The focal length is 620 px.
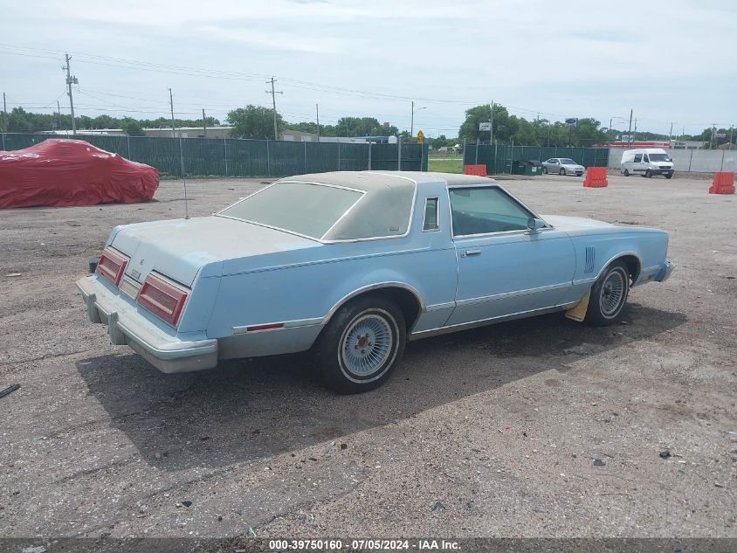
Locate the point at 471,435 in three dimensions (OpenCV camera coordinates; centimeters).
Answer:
(65, 100, 390)

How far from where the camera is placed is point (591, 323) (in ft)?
20.1

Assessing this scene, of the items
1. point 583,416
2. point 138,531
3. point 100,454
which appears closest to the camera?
point 138,531

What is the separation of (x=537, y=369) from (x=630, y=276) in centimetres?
206

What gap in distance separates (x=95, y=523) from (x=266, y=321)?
4.77ft

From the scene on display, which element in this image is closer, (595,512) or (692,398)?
(595,512)

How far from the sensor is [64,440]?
12.1 feet

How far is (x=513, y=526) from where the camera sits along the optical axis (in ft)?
9.81

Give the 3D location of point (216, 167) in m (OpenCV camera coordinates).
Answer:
(-7.86, -5.63, 31.96)

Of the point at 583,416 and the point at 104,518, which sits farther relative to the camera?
the point at 583,416

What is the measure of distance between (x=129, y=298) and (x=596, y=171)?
28.3m

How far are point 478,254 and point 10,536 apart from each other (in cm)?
355

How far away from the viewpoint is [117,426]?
3.88 m

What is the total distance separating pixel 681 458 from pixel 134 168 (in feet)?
56.1

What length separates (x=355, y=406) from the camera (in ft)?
14.0

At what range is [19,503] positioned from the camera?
3068mm

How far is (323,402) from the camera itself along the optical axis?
4.32 meters

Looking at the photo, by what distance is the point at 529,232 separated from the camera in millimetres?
5351

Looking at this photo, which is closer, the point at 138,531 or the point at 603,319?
the point at 138,531

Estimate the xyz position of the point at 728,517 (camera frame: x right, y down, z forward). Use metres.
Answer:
(1.80, 1.21, 3.10)

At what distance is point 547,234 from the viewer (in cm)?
549

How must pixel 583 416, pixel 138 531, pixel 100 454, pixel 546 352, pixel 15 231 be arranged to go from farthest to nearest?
pixel 15 231, pixel 546 352, pixel 583 416, pixel 100 454, pixel 138 531

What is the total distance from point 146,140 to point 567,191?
19381 mm
